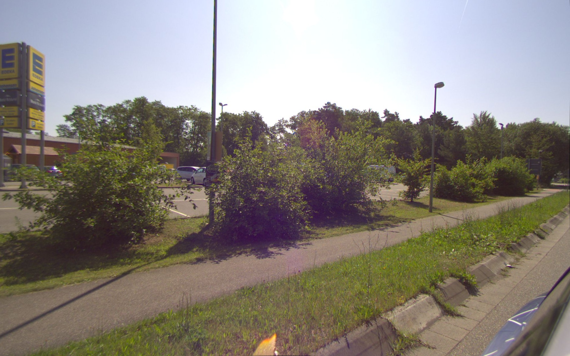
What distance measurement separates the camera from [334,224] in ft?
34.3

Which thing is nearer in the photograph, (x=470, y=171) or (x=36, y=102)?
(x=36, y=102)

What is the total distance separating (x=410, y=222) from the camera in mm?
10886

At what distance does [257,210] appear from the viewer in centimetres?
766

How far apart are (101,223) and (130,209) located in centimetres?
82

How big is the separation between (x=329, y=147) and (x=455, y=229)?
21.5ft

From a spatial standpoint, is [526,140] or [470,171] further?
[526,140]

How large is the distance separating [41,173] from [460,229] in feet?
35.0

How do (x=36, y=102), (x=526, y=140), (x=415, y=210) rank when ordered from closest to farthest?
(x=415, y=210) → (x=36, y=102) → (x=526, y=140)

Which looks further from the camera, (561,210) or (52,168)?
(561,210)

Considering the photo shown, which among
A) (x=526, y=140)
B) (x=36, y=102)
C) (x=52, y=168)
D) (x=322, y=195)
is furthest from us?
(x=526, y=140)

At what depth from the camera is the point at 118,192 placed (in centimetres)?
692

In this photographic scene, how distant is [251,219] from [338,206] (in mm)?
6029

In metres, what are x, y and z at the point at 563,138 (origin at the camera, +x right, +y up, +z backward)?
(59.09, 7.38, -61.69)

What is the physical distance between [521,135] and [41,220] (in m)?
87.0

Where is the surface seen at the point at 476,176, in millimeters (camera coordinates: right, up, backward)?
(18072, -188, -27231)

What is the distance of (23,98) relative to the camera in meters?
16.6

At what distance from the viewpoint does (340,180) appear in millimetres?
13319

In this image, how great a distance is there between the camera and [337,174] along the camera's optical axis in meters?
12.7

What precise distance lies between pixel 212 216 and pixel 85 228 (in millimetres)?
3383

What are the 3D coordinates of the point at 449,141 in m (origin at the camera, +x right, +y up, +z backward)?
(37.37, 7.09, -65.50)

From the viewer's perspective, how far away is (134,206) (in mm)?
7420

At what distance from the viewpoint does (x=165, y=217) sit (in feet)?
31.9
